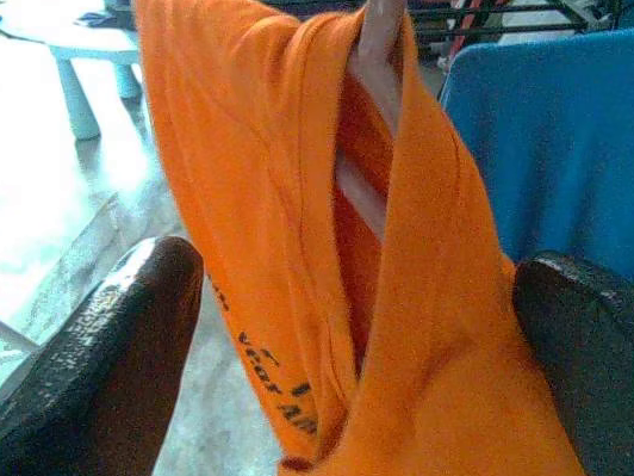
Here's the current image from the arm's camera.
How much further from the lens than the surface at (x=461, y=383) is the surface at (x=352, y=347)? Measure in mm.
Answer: The surface at (x=352, y=347) sits 21 millimetres further back.
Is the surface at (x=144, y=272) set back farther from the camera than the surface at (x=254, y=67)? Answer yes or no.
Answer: no
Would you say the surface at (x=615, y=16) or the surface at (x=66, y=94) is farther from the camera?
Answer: The farther one is the surface at (x=66, y=94).
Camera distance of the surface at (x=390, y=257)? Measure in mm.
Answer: The camera is 93 millimetres from the surface at (x=390, y=257).
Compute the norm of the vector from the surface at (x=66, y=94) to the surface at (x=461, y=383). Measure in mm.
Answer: Roughly 1437 millimetres.
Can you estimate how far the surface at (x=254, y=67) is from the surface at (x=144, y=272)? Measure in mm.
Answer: I'd say 57 millimetres.
